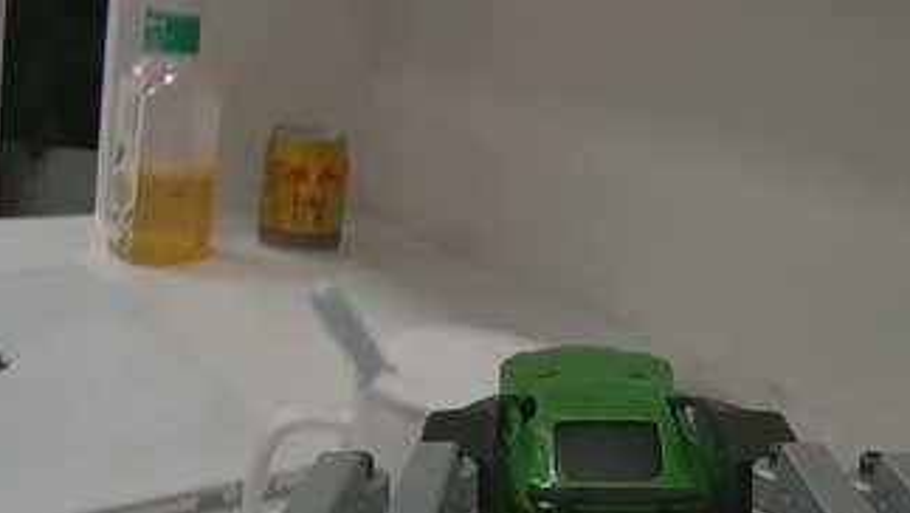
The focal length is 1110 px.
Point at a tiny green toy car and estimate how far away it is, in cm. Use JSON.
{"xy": [607, 455], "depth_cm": 18.2}
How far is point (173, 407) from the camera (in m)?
0.520
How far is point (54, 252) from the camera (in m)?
0.771
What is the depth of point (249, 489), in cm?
38.3
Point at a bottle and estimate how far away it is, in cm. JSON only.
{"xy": [170, 111], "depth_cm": 74.9}
